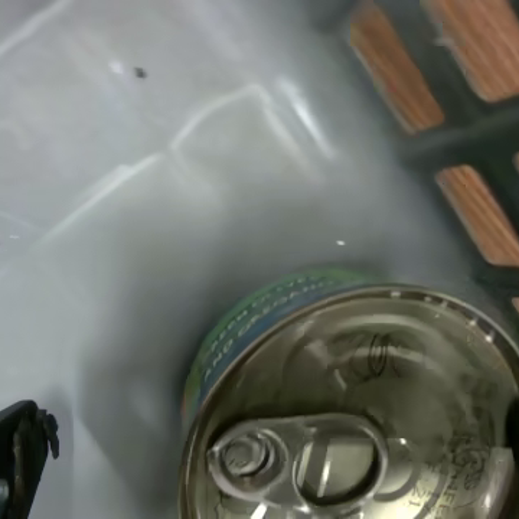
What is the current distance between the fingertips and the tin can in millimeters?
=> 21 millimeters
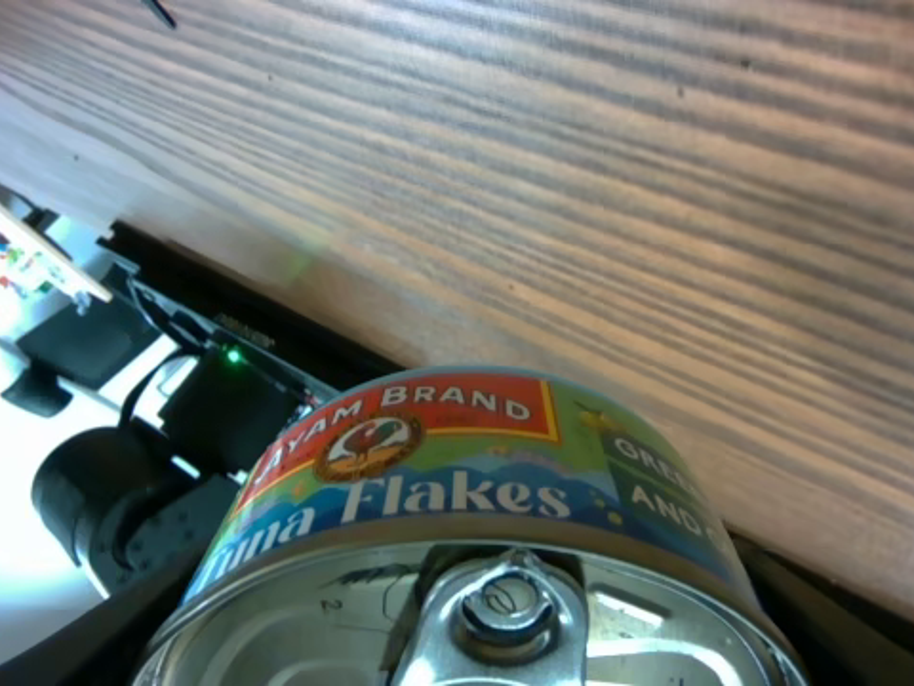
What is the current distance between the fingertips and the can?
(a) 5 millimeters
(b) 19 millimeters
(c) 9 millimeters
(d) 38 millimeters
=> d
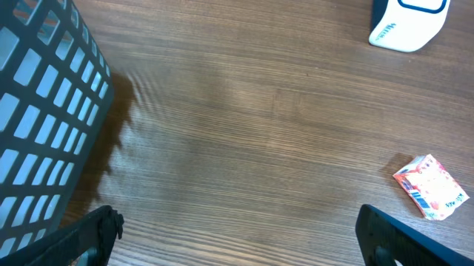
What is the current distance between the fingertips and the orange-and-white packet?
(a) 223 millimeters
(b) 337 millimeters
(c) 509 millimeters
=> b
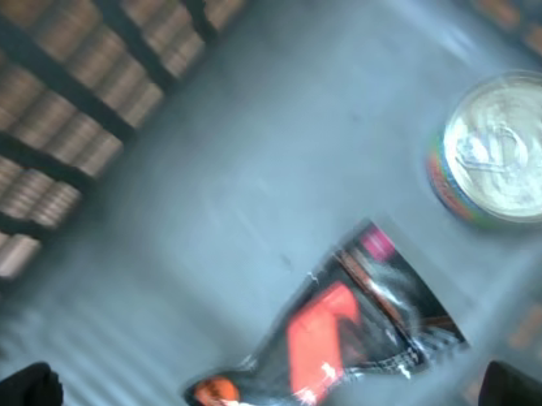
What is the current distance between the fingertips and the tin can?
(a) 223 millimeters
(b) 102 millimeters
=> a
